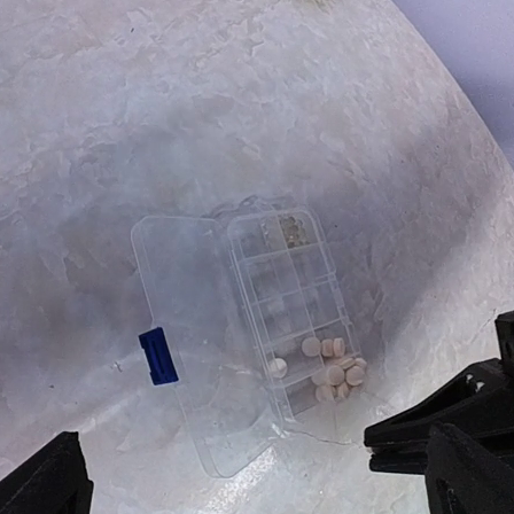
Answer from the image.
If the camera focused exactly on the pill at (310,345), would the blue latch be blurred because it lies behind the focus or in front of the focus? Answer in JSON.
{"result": "in front of the focus"}

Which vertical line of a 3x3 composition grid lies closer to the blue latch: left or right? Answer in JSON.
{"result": "left"}

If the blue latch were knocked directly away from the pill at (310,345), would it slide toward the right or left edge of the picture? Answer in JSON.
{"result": "left"}

